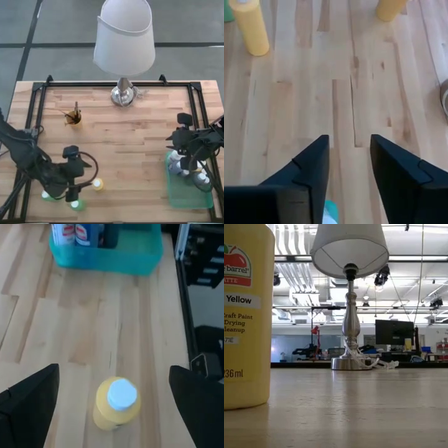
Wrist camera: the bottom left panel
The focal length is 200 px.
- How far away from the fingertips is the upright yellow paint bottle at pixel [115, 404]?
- About 9.6 centimetres
